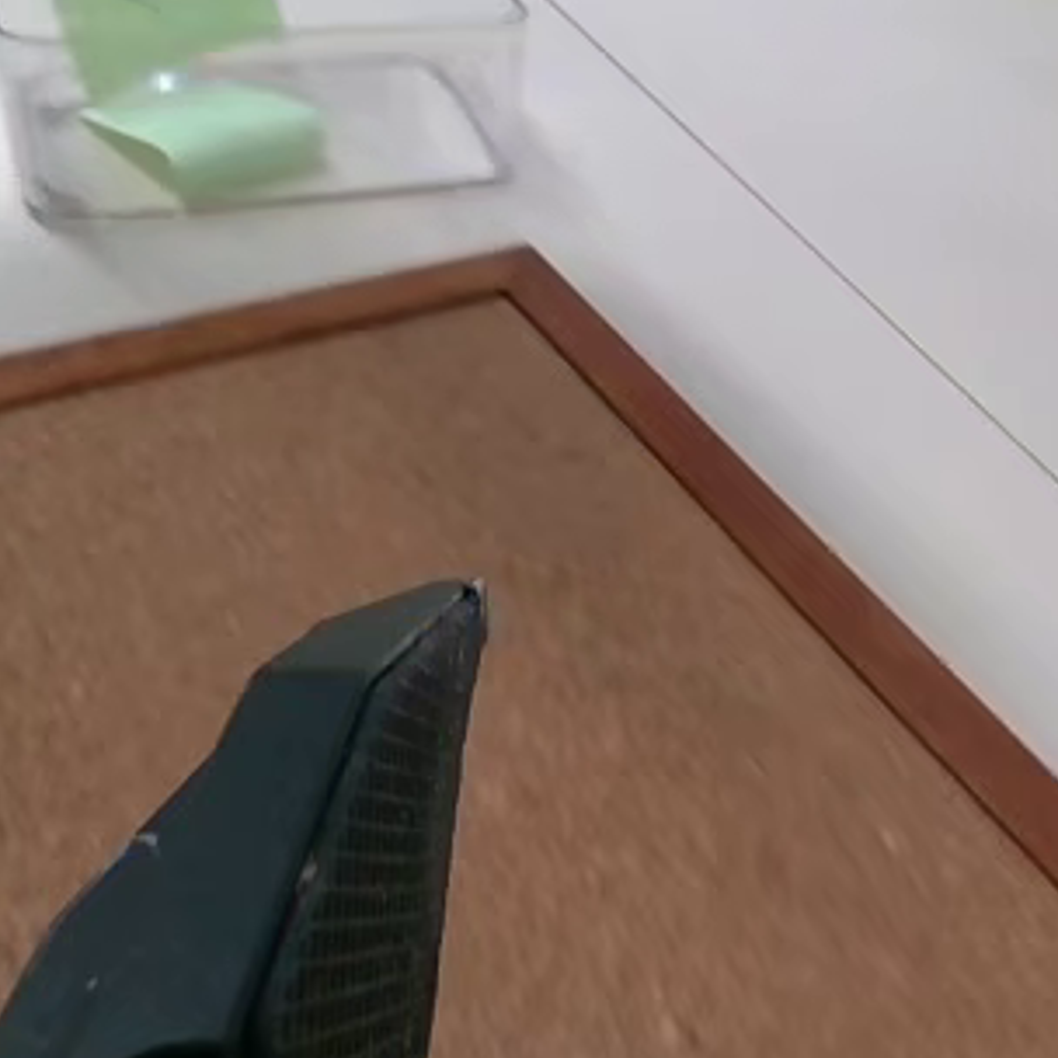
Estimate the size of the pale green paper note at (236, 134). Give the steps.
Real size ≈ 5.5 cm
Opposite edges: (125, 157), (319, 118)
Apparent size = sqrt((319 - 125)^2 + (157 - 118)^2) = 198 px
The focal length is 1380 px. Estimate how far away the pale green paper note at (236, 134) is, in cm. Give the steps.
Depth = focal length * real size / apparent size = 1380 * 5.5 / 198 = 38.3 cm
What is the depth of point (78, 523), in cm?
27.5
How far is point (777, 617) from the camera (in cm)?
28.9
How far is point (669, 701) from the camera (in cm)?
26.6
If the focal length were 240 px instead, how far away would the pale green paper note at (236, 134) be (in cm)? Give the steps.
Depth = focal length * real size / apparent size = 240 * 5.5 / 198 = 6.7 cm
